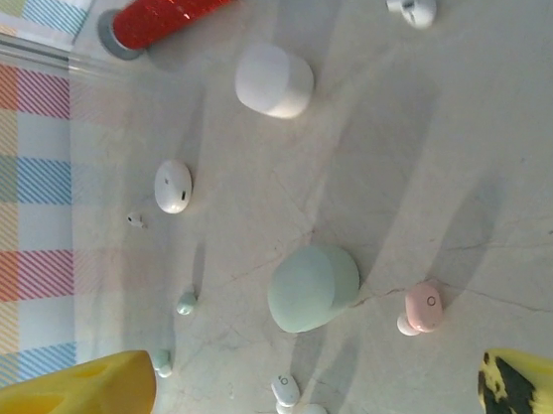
Should a stitched panorama frame go on the left or right edge to reveal more space on the pink earbud near x=423, y=307's side of the gripper?
Answer: Right
Which side, left or right, should the arm veer to deliberately nudge the pink earbud near x=423, y=307?
Answer: Right
